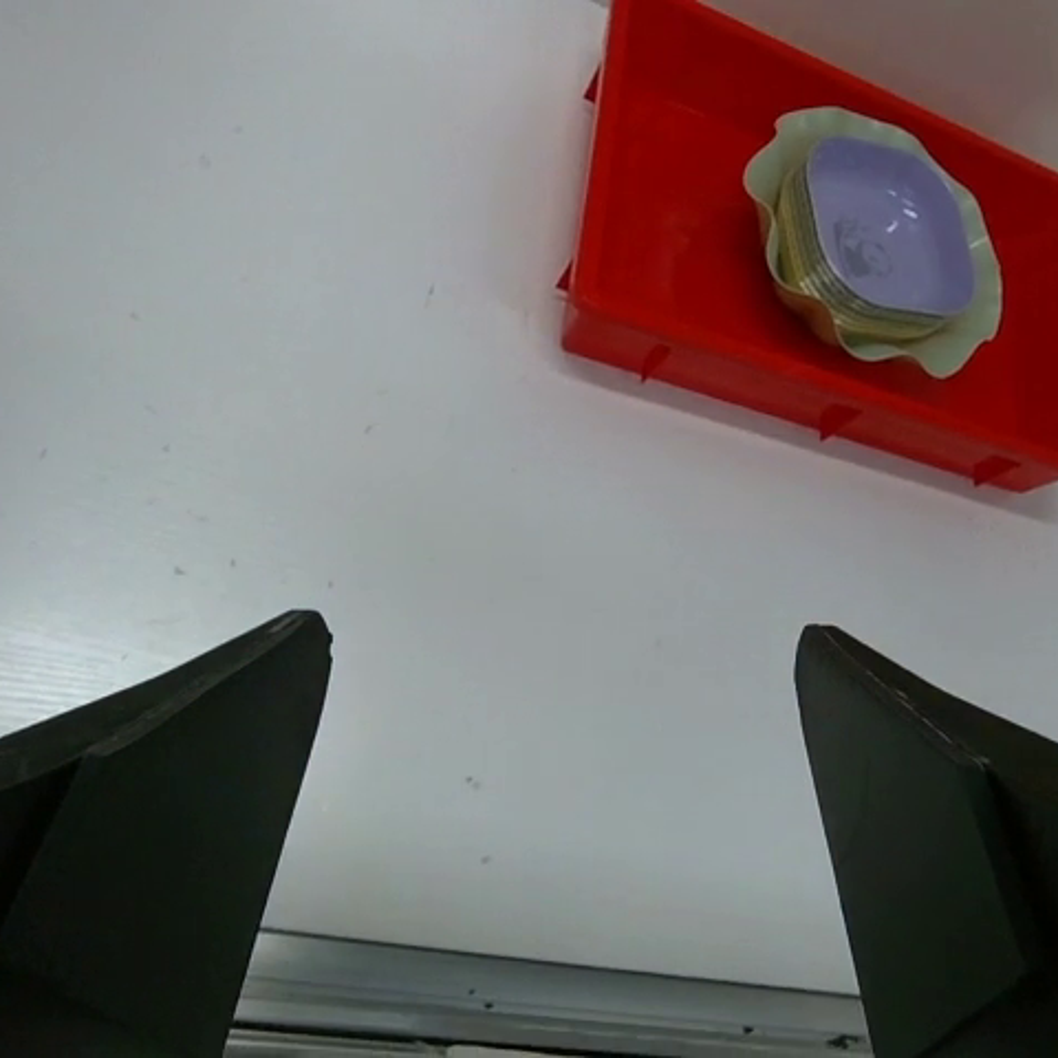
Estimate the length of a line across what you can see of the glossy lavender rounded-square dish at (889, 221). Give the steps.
Actual size: about 13.2 cm
Edge pixels: (873, 145), (908, 311)
Apparent size = sqrt((908 - 873)^2 + (311 - 145)^2) = 170 px
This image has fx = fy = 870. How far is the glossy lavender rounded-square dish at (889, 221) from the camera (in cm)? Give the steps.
Distance = focal length * actual size / apparent size = 870 * 13.2 / 170 = 67.6 cm
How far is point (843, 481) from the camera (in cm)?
63.0
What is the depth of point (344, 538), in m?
0.48
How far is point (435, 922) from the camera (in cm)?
43.7
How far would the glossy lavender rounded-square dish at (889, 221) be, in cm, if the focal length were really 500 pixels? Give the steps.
Distance = focal length * actual size / apparent size = 500 * 13.2 / 170 = 38.8 cm
